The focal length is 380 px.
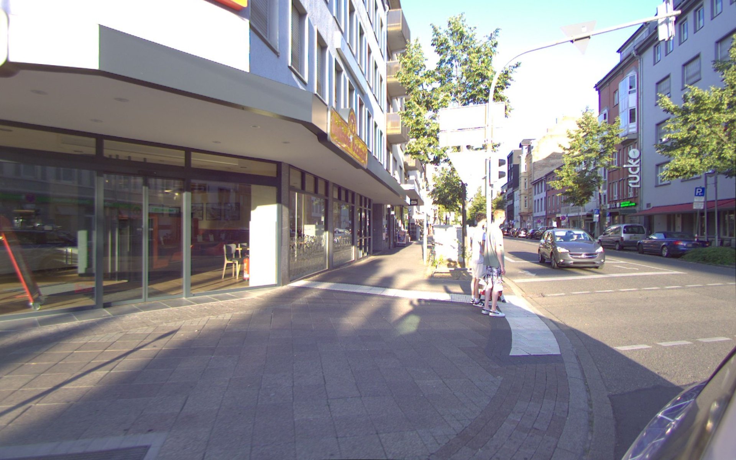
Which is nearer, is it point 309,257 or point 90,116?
point 90,116

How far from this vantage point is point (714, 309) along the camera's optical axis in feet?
22.4

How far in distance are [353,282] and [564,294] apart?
485cm

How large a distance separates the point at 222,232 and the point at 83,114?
1027 centimetres

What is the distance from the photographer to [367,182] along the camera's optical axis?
42.4 ft

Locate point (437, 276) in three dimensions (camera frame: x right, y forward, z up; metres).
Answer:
(2.27, 11.62, -1.49)

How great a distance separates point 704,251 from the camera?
1738 cm

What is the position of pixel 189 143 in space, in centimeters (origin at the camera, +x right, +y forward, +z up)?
(-315, 691, 144)

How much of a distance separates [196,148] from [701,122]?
20.0 meters

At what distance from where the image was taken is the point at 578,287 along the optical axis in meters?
9.57

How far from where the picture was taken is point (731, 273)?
38.7ft

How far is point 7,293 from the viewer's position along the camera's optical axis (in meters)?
6.89

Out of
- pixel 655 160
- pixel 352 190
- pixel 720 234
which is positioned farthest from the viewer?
pixel 655 160

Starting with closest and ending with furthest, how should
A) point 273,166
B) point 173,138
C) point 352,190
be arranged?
1. point 173,138
2. point 273,166
3. point 352,190

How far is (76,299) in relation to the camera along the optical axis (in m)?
6.42

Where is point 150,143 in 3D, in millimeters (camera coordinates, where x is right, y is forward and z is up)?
(-3924, 7008, 1451)

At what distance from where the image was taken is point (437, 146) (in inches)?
547

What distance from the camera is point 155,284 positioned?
8157mm

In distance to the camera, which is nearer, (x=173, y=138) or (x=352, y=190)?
(x=173, y=138)

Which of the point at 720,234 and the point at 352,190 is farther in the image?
the point at 720,234

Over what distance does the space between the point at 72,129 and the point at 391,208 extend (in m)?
22.0

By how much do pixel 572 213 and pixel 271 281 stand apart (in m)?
47.0

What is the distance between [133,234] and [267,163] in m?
3.67
